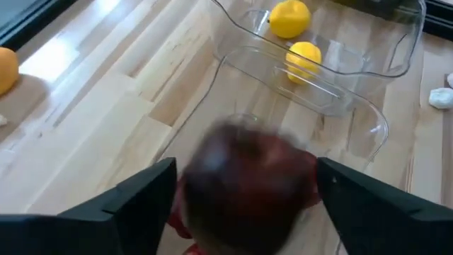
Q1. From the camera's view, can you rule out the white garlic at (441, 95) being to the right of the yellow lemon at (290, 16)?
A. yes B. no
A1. B. no

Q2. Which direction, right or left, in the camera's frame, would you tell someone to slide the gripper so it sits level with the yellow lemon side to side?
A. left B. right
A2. B. right

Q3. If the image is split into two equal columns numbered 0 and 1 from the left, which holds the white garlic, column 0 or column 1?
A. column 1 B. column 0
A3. A. column 1

